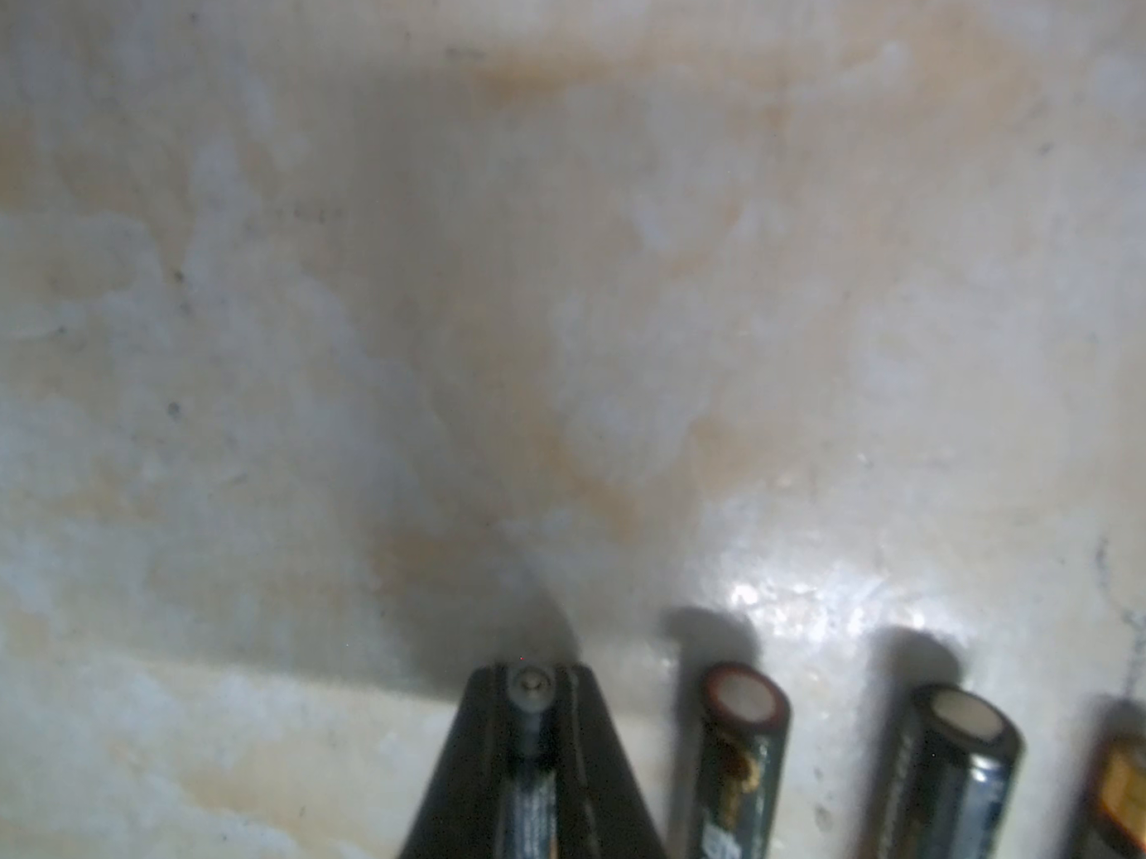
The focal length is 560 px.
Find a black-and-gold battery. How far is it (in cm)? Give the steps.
Pixel: (744, 705)
Opposite edges: (698, 766), (781, 772)
Span in pixels = sqrt((781 - 698)^2 + (772 - 766)^2) = 83 px
True span: about 1.2 cm
Distance = focal length * true span / span in pixels = 560 * 1.2 / 83 = 8.1 cm
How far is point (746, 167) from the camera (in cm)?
7.5
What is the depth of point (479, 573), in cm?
9.2
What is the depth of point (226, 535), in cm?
9.4
